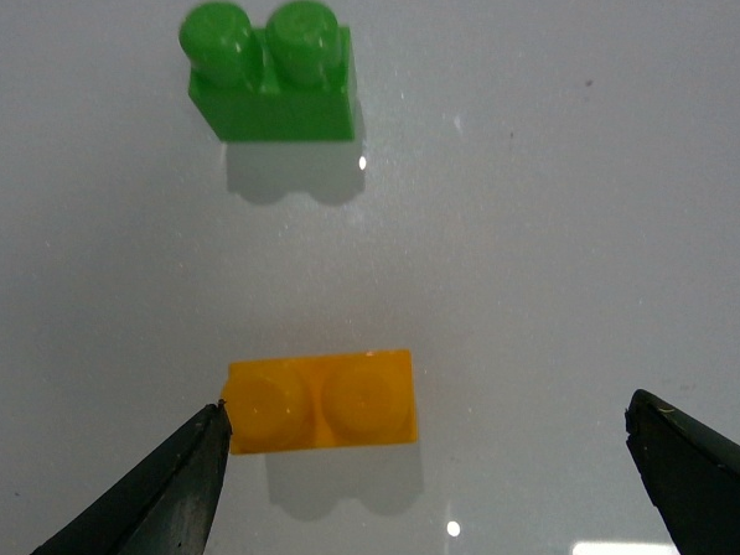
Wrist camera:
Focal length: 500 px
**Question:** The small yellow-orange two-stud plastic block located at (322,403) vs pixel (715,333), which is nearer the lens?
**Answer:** the small yellow-orange two-stud plastic block located at (322,403)

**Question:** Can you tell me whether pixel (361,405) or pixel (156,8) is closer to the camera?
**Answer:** pixel (361,405)

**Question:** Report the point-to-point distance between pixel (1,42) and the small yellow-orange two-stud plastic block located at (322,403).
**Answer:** about 10.7 inches

